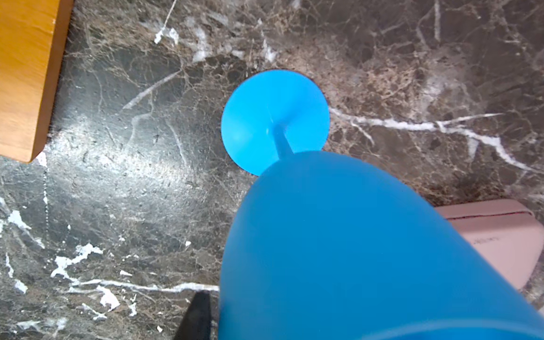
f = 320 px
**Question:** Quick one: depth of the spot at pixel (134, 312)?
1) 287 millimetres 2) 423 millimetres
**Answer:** 1) 287 millimetres

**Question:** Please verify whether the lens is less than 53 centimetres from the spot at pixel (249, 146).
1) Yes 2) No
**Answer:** 1) Yes

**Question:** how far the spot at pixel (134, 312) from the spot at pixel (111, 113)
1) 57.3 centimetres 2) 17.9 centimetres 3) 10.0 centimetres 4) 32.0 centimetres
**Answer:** 2) 17.9 centimetres

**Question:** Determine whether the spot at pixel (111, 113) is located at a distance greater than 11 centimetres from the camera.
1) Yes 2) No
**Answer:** 1) Yes

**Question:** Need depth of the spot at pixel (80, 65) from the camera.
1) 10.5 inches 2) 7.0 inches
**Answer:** 2) 7.0 inches

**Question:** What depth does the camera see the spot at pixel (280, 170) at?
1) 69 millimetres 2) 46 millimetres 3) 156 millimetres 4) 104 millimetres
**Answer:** 4) 104 millimetres

